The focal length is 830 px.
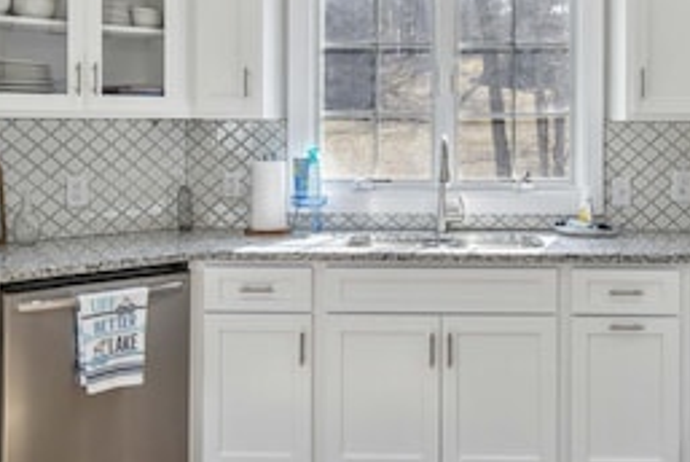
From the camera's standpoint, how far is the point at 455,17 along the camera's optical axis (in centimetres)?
356

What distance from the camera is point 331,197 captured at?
145 inches

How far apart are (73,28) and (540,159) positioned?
1.95 meters

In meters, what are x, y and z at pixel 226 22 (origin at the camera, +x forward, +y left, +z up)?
(3.34, 0.46, 0.83)

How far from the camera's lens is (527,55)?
355cm

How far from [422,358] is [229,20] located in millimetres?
1528

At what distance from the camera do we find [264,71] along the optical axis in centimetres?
337

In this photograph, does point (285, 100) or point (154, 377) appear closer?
point (154, 377)

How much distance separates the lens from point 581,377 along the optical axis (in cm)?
294

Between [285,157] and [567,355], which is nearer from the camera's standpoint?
[567,355]

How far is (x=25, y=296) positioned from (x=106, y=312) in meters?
0.25

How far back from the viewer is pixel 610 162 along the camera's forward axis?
3454 millimetres

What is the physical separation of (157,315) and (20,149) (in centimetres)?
91

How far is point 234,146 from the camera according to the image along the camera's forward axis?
3.69 m

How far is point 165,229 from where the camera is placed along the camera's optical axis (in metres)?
3.70

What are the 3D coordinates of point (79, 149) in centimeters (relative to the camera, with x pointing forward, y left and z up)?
(346, 105, 34)

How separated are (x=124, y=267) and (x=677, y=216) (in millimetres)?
2218

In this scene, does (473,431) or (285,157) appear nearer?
(473,431)

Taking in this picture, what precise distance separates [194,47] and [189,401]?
1.37 meters

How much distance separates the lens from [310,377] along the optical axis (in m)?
3.09

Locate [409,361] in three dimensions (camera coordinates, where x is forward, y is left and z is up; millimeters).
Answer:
(3027, -242, -464)
